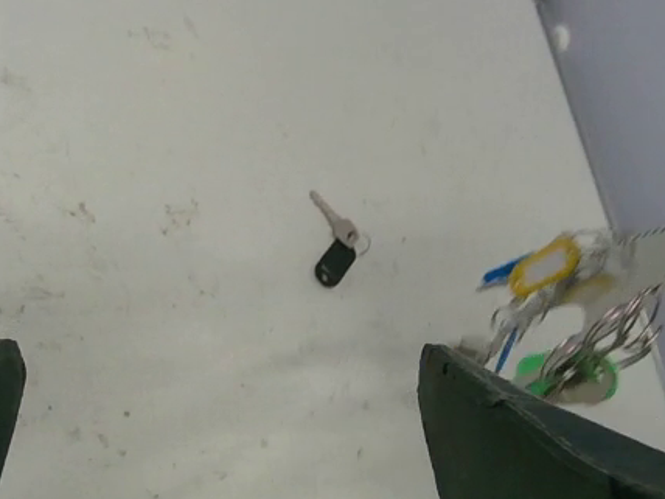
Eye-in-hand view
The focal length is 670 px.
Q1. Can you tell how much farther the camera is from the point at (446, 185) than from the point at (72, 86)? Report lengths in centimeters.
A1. 19.7

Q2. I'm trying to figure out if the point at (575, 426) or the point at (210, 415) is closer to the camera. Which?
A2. point at (575, 426)

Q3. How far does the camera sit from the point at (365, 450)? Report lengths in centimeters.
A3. 47.4

